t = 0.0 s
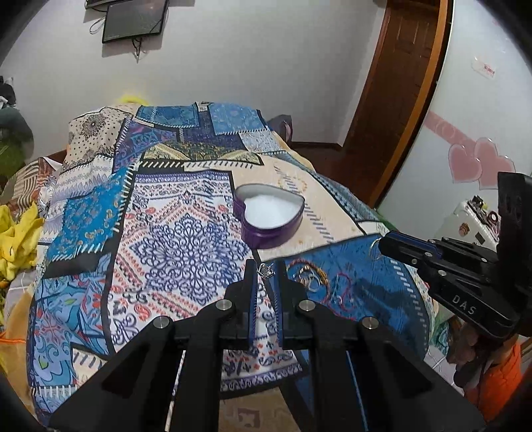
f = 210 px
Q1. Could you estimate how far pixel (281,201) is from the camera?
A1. 0.297 m

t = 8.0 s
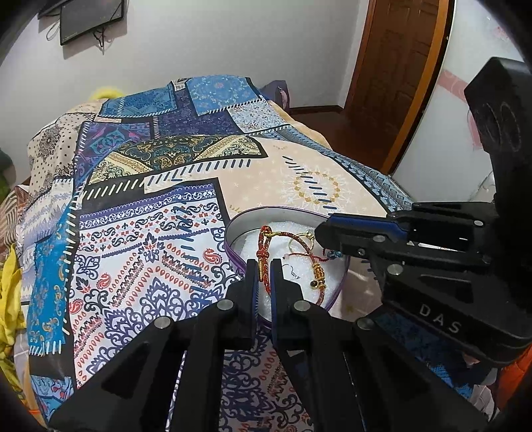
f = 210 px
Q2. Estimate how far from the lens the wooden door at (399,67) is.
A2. 1.056 m

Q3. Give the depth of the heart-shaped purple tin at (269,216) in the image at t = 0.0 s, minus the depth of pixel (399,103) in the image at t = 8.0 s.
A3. -0.967 m

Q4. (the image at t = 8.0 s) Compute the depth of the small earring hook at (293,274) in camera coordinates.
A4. 0.146 m

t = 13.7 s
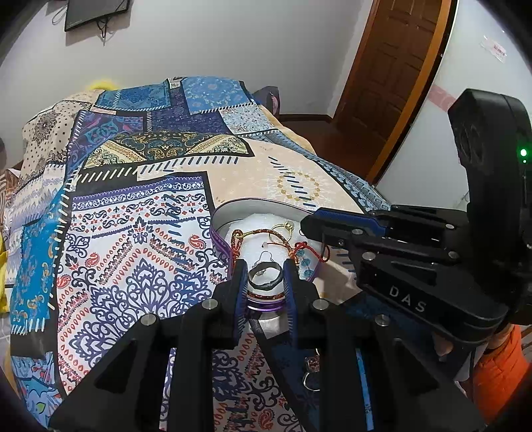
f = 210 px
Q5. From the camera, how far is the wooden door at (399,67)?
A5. 1.070 m

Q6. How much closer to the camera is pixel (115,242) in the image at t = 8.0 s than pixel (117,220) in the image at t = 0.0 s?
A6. 0.053 m

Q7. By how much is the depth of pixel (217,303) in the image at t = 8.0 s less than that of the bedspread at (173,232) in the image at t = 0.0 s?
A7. 0.161 m

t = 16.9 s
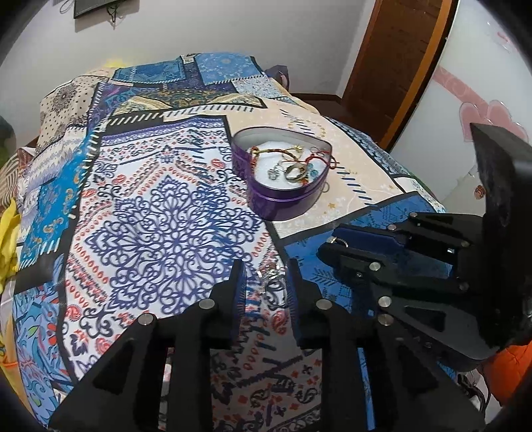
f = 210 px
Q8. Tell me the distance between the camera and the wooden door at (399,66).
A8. 1.086 m

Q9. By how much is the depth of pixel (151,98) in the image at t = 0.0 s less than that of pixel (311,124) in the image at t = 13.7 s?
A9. 0.823 m

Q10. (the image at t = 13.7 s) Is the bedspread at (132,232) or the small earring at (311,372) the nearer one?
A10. The small earring

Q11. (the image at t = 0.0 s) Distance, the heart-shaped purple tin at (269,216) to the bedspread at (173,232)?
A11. 0.128 m

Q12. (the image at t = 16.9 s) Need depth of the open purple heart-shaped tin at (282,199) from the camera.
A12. 0.154 m

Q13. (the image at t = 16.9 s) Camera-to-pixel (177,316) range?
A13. 0.071 m

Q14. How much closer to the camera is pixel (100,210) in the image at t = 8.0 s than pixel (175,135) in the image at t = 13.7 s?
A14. 0.096 m

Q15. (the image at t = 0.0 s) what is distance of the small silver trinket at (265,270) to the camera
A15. 0.227 m

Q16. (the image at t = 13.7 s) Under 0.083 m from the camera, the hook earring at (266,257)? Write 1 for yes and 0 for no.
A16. 0

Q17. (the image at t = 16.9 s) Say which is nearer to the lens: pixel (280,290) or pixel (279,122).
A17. Pixel (280,290)

